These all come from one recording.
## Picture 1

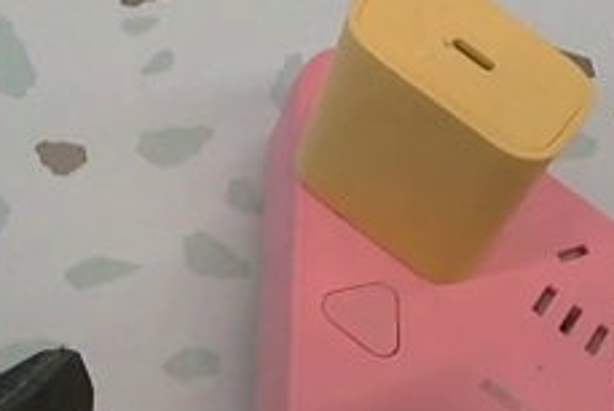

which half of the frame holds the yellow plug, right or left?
right

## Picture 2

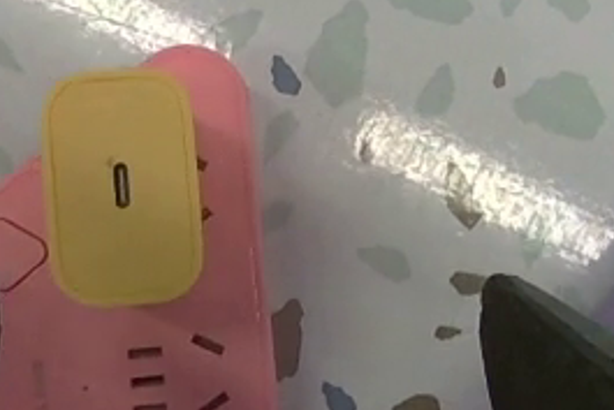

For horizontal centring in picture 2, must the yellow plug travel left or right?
right

